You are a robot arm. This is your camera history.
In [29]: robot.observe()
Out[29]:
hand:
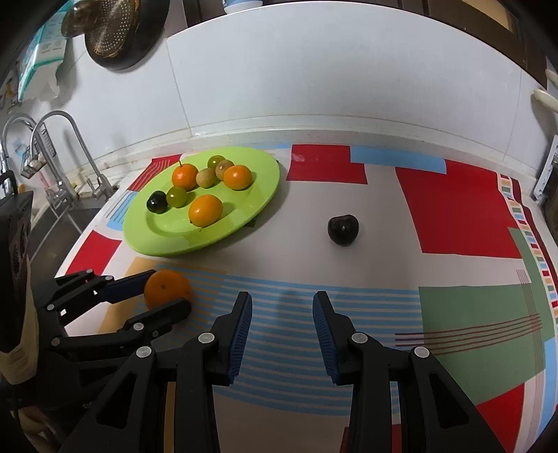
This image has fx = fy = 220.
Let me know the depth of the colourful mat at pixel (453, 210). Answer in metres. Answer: I'd estimate 0.206m.
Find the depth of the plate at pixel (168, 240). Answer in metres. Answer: It's about 0.208m away.
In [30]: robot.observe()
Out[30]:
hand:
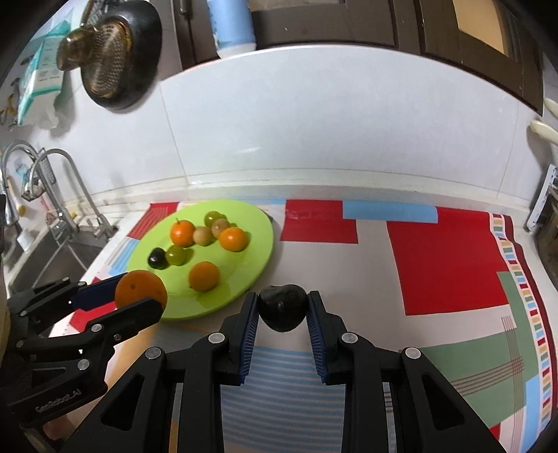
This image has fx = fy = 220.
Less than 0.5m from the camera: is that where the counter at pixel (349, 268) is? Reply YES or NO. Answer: YES
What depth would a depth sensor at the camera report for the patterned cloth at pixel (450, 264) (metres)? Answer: 0.218m from the camera.
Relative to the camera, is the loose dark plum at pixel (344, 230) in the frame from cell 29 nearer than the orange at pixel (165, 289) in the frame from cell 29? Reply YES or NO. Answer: NO
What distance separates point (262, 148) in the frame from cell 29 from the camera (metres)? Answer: Around 0.310m.
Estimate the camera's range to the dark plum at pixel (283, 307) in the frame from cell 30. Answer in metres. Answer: Looks like 0.108m.
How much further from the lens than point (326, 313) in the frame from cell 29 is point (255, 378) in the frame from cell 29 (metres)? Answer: 0.030m, approximately.
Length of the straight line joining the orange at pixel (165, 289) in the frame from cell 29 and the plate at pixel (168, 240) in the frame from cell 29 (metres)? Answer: That's roughly 0.082m.
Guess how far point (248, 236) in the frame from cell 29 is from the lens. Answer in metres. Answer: About 0.214m.
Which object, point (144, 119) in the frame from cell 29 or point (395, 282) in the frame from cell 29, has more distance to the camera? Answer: Point (144, 119) in the frame from cell 29 is farther.
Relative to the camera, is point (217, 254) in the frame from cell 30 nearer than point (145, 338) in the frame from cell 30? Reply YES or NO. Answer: NO
